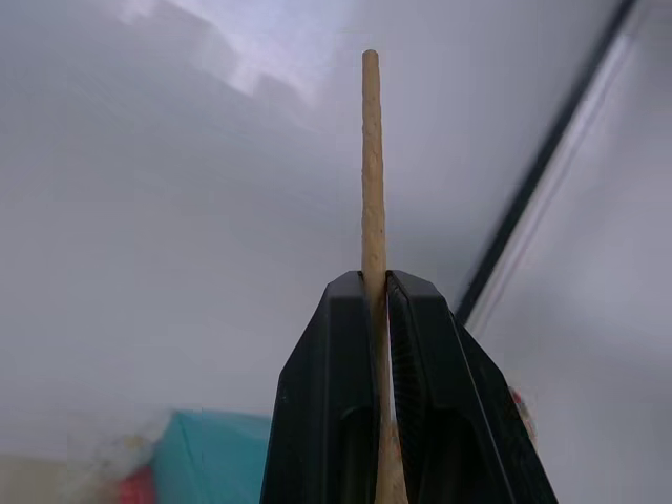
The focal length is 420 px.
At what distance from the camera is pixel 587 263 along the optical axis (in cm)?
80.3

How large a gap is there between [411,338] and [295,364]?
0.020 meters

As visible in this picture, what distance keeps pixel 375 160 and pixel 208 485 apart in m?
0.442

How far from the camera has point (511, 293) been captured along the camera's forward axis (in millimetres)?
782

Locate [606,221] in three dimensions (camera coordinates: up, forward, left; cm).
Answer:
(6.2, 79.1, -52.1)

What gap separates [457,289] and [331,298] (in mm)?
736

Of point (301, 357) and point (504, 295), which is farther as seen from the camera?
point (504, 295)

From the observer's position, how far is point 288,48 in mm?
520

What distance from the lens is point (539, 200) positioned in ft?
2.515

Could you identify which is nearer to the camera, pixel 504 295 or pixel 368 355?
pixel 368 355

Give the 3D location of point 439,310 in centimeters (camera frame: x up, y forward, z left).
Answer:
(-1.0, 7.4, -1.8)

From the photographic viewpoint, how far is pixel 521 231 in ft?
2.531

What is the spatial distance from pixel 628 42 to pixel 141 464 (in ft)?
3.315

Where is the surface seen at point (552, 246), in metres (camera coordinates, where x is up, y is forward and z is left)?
(0.013, 0.779, -0.410)

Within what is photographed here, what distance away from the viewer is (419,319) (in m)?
0.072

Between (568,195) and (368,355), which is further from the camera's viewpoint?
(568,195)

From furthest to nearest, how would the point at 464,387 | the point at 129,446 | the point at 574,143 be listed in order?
the point at 574,143 > the point at 129,446 > the point at 464,387

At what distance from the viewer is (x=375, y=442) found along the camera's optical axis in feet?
0.202

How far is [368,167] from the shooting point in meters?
0.104

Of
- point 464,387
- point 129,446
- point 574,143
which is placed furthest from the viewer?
point 574,143

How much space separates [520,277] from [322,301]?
784 mm

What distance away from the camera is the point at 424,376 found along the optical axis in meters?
0.064
